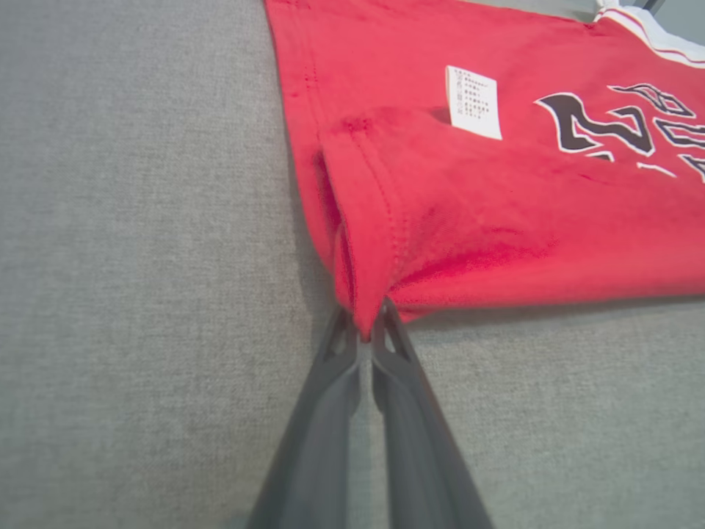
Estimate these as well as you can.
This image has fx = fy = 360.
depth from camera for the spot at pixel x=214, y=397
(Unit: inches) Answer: 4.4
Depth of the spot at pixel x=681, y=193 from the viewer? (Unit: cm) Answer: 16.9
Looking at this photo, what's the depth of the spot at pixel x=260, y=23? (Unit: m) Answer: 0.202
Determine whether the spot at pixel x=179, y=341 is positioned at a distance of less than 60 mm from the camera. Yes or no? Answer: no
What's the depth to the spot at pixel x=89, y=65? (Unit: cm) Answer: 16.5
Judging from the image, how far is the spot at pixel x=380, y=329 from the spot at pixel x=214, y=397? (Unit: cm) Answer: 5.9
